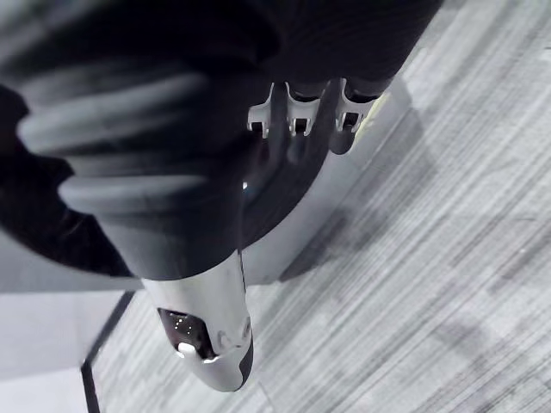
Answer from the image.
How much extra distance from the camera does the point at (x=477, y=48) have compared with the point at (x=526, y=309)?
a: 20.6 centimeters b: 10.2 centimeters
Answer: b
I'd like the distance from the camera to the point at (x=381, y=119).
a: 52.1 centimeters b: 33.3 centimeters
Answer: a
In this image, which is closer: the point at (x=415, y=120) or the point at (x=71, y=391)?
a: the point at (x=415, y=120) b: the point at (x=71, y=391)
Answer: a
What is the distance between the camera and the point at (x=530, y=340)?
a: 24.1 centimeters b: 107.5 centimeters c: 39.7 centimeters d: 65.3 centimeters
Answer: c
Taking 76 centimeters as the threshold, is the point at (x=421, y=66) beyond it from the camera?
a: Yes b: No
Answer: b
